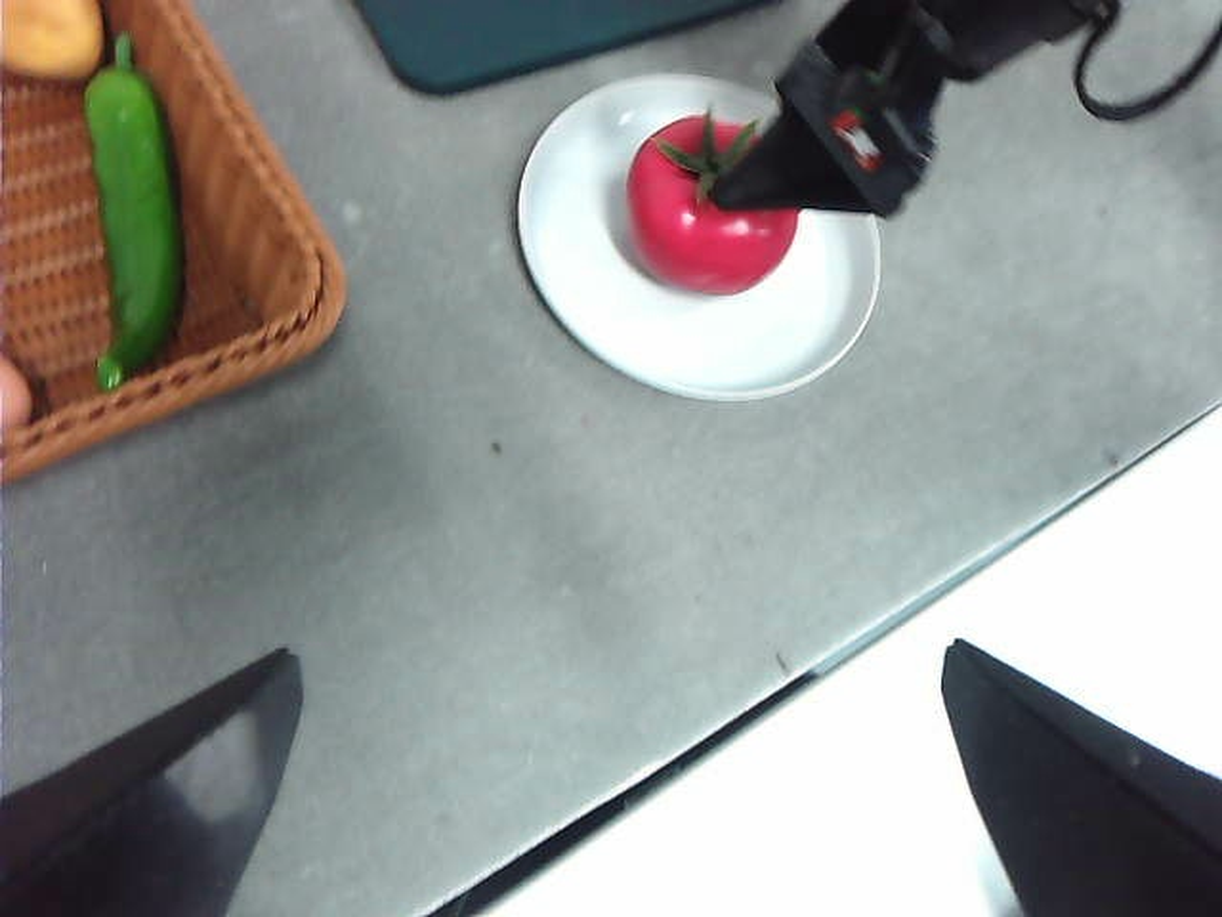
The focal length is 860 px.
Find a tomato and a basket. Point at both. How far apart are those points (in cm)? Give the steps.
Tomato: at (697, 247), depth ≈ 39.7 cm
Basket: at (264, 272), depth ≈ 35.6 cm
Difference across the image ≈ 18.2 cm
Depth difference = 39.7 - 35.6 = 4.1 cm
Straight-line distance = √(difference across the image² + depth difference²) = √(18.2² + 4.1²) = 18.7 cm
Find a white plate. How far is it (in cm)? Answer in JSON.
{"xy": [760, 342], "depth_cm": 43.5}
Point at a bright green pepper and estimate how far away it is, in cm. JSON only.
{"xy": [142, 228], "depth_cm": 35.4}
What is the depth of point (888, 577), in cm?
40.8
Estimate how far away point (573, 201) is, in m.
0.44
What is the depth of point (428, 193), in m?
0.43
